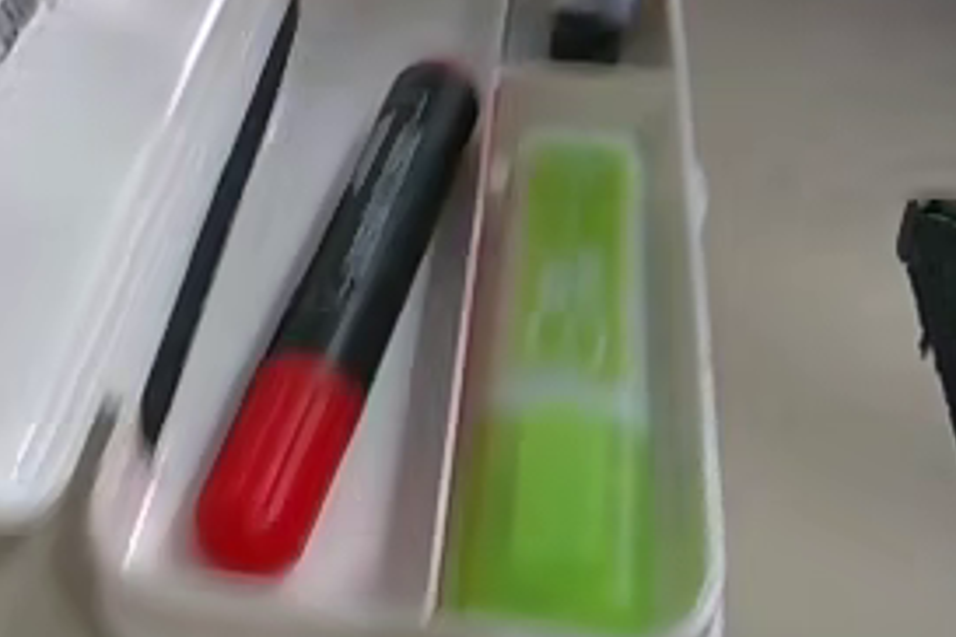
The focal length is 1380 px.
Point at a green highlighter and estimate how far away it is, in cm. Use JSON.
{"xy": [551, 526], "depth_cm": 20.2}
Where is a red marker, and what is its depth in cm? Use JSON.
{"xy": [278, 460], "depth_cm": 21.3}
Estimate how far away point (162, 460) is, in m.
0.22
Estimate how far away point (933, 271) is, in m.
0.10
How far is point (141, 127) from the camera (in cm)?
26.6
